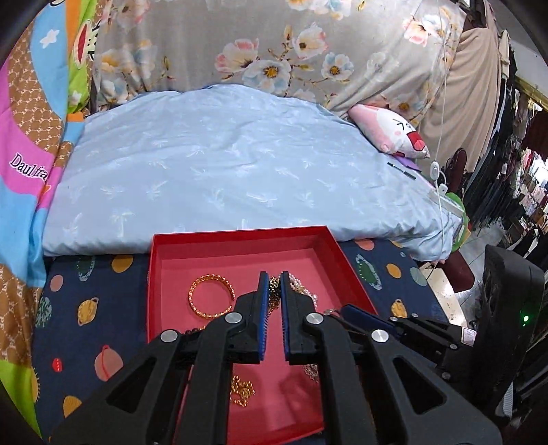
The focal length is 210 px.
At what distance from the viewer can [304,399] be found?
0.533ft

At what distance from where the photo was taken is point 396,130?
77.2 centimetres

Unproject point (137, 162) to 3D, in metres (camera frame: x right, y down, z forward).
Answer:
(-0.263, -0.114, 0.332)

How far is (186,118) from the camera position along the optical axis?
0.560 m

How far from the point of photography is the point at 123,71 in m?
0.546

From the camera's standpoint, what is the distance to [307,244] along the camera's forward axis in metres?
0.318

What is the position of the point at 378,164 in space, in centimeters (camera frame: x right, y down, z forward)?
(36.5, -20.1, 65.5)

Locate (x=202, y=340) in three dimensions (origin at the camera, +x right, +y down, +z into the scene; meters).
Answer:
(-0.025, 0.041, 0.062)

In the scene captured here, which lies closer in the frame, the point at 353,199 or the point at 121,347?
the point at 121,347

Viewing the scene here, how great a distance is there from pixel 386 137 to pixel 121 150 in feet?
3.135

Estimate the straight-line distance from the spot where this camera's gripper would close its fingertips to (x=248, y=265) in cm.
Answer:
15.5

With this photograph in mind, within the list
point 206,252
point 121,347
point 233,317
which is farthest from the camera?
point 206,252

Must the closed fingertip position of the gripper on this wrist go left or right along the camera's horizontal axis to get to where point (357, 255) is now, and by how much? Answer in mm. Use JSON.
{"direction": "right", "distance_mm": 145}

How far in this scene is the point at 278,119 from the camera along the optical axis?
0.704m

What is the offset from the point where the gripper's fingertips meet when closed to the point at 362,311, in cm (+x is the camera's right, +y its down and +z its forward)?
(7.8, 4.3, 3.0)

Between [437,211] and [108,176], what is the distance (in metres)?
0.849

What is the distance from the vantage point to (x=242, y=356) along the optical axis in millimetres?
63

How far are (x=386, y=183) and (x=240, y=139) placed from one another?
42.3 cm

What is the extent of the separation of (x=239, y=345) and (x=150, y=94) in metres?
0.945

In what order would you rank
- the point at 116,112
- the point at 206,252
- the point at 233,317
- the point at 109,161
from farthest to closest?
the point at 116,112
the point at 109,161
the point at 206,252
the point at 233,317

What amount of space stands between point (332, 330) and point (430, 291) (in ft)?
1.264

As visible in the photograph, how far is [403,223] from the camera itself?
0.410 metres

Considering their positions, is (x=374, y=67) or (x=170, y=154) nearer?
(x=170, y=154)

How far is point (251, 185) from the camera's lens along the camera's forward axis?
36.2cm

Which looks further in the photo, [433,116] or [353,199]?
[433,116]

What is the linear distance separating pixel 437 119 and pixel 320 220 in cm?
117.5

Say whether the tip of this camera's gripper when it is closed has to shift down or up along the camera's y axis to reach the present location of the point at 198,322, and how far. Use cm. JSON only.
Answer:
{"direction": "down", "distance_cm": 7.7}
